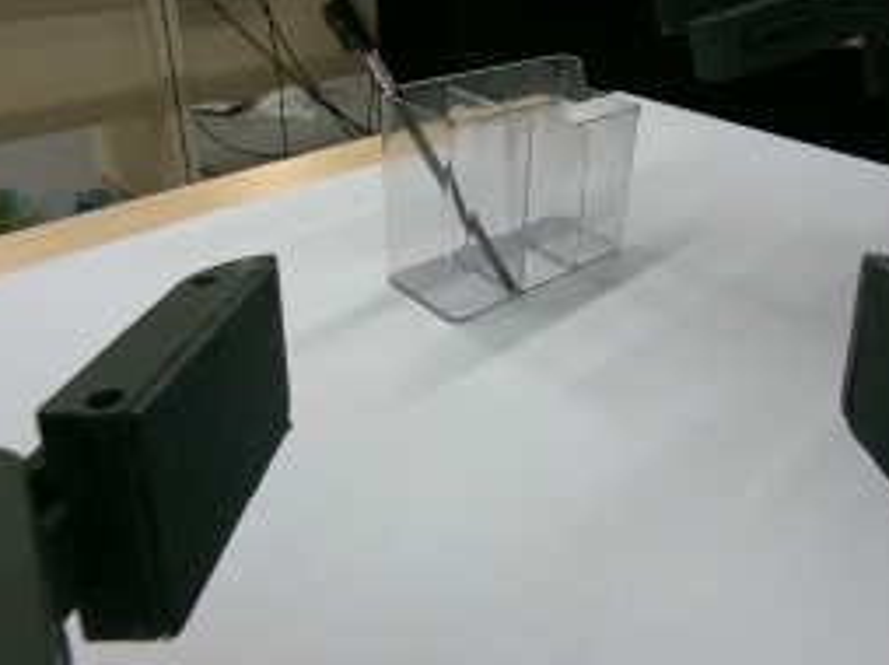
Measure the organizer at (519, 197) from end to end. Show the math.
Actual span ≈ 12.2 cm
Opposite edges: (509, 65), (516, 296)
Span in the image = √((516 − 509)² + (296 − 65)²) = 231 px
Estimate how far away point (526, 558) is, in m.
0.247
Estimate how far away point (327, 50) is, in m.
1.844
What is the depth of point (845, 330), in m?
0.379
